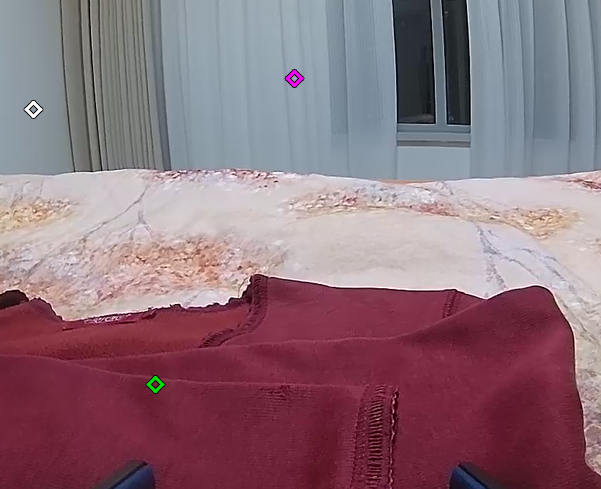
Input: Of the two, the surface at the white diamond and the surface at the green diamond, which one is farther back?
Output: surface at the white diamond
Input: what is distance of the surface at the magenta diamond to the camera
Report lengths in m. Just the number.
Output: 2.42
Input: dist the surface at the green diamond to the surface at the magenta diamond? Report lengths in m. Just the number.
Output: 2.38
